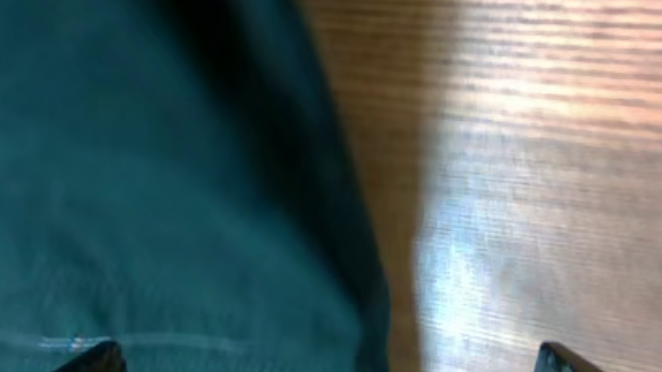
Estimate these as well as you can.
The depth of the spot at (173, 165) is 7.0 in.
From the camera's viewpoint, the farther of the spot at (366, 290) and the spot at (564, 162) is the spot at (366, 290).
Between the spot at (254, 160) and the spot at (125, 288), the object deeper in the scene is the spot at (125, 288).
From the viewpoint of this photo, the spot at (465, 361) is 6.9 in away.
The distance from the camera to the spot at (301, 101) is 6.2 in.
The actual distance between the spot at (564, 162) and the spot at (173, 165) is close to 4.8 in.
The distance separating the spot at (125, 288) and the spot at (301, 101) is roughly 4.3 in.
